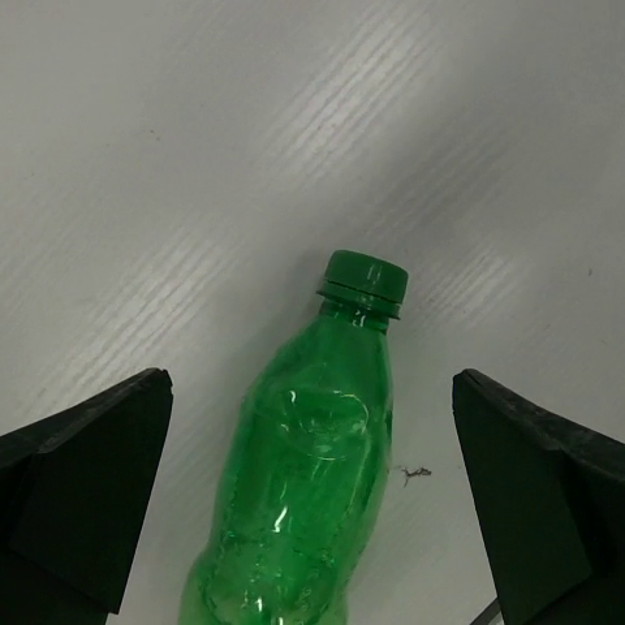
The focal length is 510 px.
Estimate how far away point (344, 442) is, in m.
0.175
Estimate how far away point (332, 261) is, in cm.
18.6
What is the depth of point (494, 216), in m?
0.215
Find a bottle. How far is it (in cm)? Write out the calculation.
Pixel: (306, 469)
Edges: (237, 429), (387, 472)
Size in the image = sqrt((387 - 237)^2 + (472 - 429)^2) = 156 px
True size: about 5.7 cm
Distance = focal length * true size / size in the image = 510 * 5.7 / 156 = 18.6 cm
